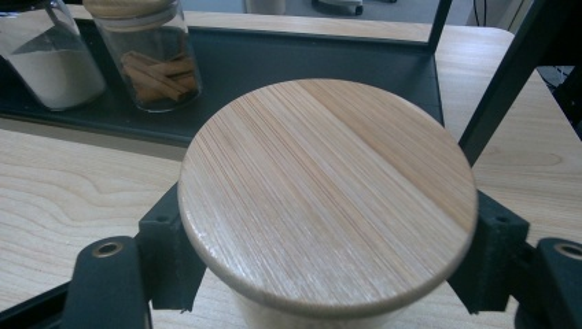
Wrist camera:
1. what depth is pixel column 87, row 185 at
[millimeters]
213 millimeters
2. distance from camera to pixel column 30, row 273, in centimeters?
16.9 centimeters
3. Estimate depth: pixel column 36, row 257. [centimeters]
17.6 centimeters
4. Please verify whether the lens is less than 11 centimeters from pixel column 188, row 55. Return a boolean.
False
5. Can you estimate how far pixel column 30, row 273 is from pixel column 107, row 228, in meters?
0.043 meters
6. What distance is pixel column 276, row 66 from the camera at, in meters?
0.296 meters
